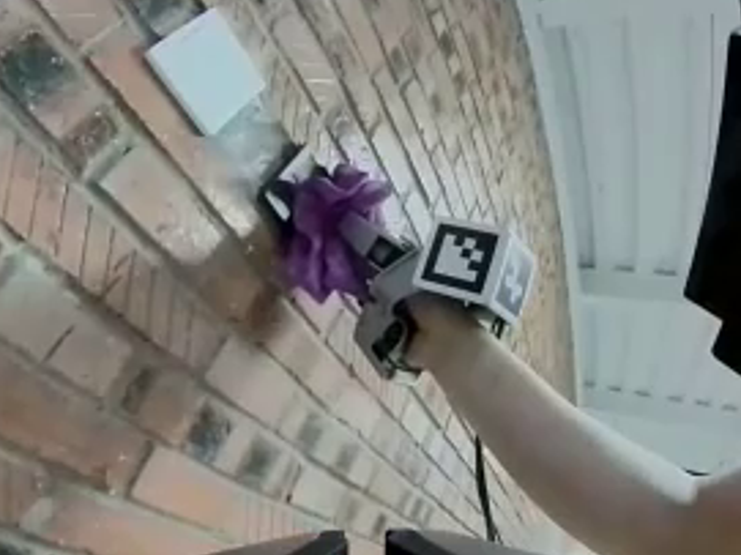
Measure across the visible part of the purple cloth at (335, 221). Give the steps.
Real size ≈ 15.3 cm
Edges: (318, 302), (347, 165)
Size in pixels = √((347 - 318)² + (302 - 165)²) = 140 px
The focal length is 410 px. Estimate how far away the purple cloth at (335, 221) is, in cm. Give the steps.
Depth = focal length · real size / size in pixels = 410 · 15.3 / 140 = 44.8 cm
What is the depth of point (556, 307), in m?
1.548
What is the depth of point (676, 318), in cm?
201.9
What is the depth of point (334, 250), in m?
0.425
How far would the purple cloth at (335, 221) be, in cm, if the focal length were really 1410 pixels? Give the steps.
Depth = focal length · real size / size in pixels = 1410 · 15.3 / 140 = 154.1 cm
